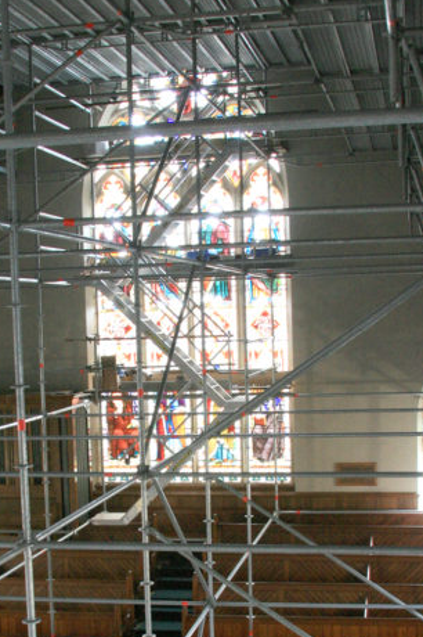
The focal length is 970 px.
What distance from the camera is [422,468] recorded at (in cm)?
1214

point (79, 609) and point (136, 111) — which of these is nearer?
point (79, 609)

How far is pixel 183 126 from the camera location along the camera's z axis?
11.2 ft

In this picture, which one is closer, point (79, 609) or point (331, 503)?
point (79, 609)

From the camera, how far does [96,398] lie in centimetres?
1063

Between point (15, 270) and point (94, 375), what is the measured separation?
26.6 feet

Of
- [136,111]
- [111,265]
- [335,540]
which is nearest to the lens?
[111,265]

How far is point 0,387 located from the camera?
41.9ft

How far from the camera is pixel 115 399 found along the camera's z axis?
11.5 meters

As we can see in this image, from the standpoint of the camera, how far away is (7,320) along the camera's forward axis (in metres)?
13.0

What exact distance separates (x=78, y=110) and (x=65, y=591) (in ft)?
20.1

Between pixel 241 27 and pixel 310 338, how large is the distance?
17.6ft

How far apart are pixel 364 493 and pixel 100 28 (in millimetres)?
6598

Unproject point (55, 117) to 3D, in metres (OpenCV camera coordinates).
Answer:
(-1.96, -2.51, 12.48)

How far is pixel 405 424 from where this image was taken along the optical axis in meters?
12.0

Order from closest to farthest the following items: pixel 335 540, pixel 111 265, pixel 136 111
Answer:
pixel 111 265 < pixel 335 540 < pixel 136 111

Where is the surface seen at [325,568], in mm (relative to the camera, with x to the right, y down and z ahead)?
(1164, 2547, 9813)

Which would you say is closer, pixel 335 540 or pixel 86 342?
pixel 335 540

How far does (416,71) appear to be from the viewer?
5203 mm

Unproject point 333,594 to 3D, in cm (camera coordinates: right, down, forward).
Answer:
(115, 260, 904)

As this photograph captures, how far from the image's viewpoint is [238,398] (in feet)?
33.4

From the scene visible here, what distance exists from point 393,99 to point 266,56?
9.68 ft

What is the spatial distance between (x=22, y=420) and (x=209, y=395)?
118 inches
